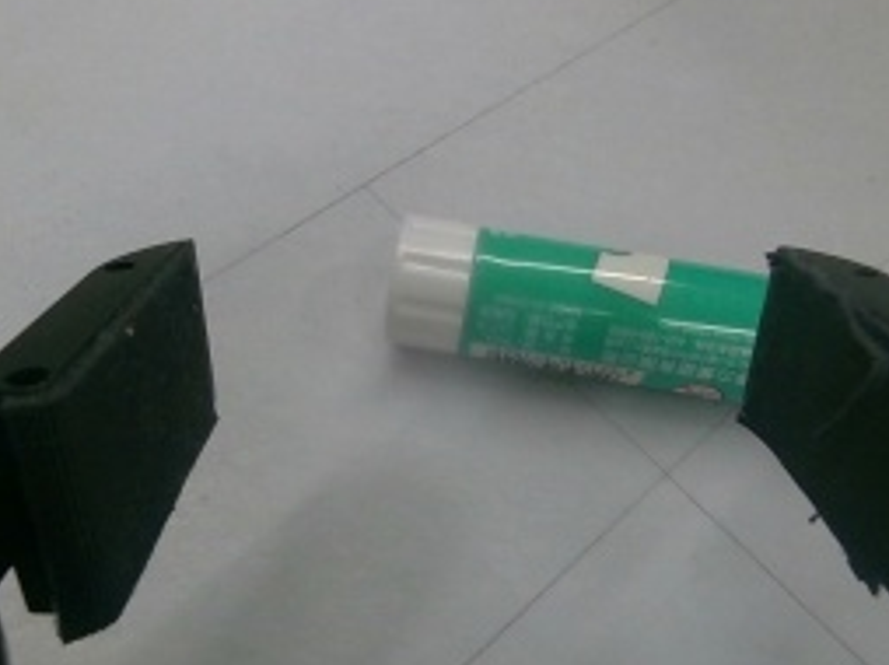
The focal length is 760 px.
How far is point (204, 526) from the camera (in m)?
0.138
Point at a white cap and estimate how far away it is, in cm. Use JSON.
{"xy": [439, 243], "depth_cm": 14.3}
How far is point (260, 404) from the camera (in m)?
0.150
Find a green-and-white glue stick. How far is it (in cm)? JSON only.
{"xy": [614, 316], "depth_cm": 14.0}
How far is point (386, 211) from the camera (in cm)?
17.5
